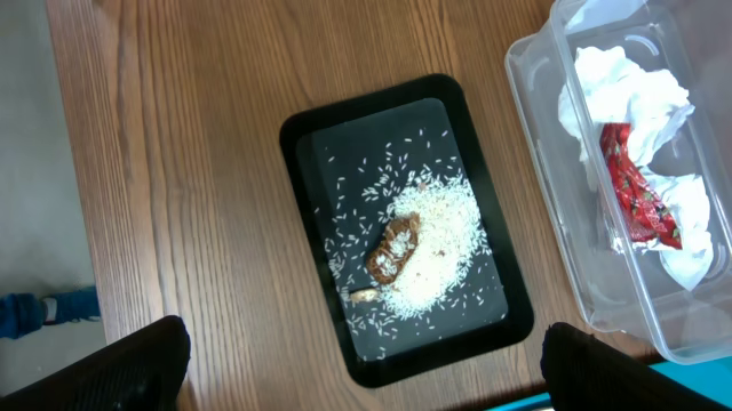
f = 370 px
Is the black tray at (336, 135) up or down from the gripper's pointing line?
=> Move the gripper down.
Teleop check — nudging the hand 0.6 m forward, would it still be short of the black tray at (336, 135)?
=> No
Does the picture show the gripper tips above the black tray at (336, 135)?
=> No.
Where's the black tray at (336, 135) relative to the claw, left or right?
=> I'd say left.
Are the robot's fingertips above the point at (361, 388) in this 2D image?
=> Yes.
